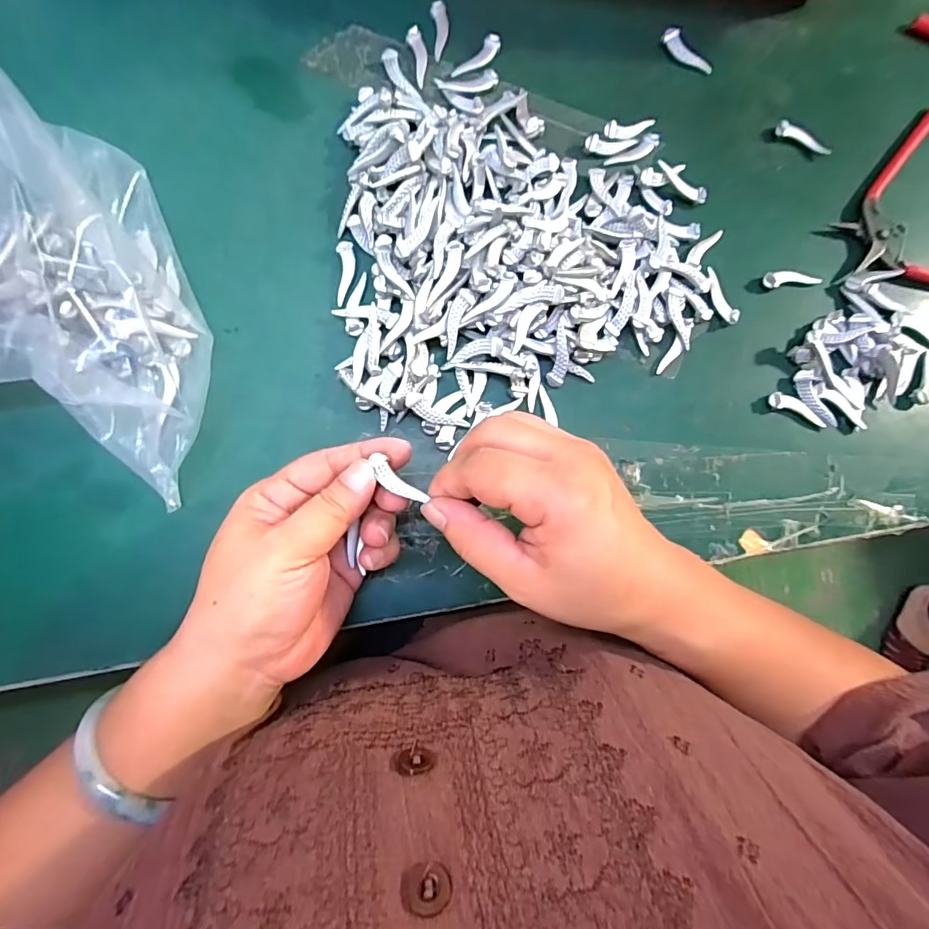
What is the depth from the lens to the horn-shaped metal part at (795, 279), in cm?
32.3
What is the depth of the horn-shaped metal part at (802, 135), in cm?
34.1
